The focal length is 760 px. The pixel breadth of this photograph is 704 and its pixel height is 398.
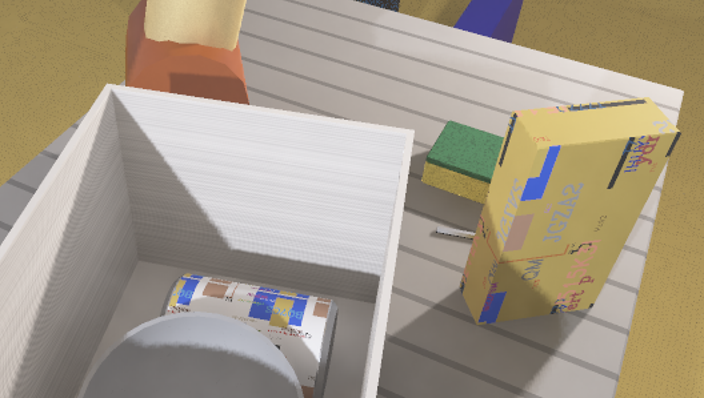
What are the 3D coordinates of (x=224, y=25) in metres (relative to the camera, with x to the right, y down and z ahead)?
(-0.094, -0.128, 0.556)

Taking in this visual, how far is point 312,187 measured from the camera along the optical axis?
511mm

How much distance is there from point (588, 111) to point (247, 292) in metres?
0.246

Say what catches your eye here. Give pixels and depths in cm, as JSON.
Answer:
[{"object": "box", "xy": [563, 205], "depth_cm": 50.7}]

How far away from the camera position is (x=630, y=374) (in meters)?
1.549

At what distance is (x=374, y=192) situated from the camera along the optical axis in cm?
50.7

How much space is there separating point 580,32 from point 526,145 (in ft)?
7.142

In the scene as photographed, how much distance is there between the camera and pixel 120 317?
551 mm

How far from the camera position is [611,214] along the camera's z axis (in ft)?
1.731

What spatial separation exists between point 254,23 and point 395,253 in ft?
1.791

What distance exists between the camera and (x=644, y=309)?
167.8 cm

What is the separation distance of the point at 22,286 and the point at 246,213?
18.0 centimetres

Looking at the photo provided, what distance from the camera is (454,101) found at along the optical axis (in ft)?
2.597

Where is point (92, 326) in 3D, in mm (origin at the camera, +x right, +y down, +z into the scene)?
(-181, 89, 512)

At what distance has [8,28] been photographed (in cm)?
226.1
